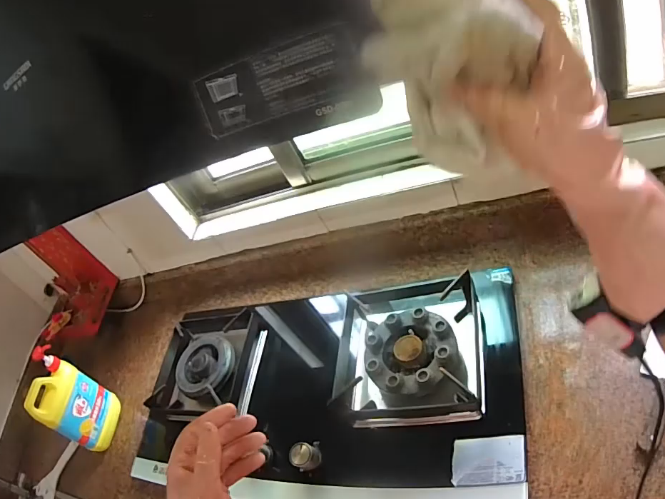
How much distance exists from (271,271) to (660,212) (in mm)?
786

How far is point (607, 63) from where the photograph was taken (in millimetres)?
523

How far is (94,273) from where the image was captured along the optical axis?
41.74 inches

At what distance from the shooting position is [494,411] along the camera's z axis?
53.8cm

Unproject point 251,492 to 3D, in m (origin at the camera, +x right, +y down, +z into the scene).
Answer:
(-0.136, 0.392, 0.621)

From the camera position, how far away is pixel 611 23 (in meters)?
0.484

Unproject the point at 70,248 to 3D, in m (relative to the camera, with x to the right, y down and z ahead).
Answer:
(-0.706, -0.003, 1.020)

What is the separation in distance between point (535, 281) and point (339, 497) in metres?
0.460

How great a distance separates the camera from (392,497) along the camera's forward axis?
51.9 centimetres

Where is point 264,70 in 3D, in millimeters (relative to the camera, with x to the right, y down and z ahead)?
(-46, -116, 266)

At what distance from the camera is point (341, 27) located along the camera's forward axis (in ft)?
0.802

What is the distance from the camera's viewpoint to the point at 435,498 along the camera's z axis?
19.59 inches

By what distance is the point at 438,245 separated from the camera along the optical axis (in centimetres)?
77.1

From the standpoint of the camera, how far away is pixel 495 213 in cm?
71.7
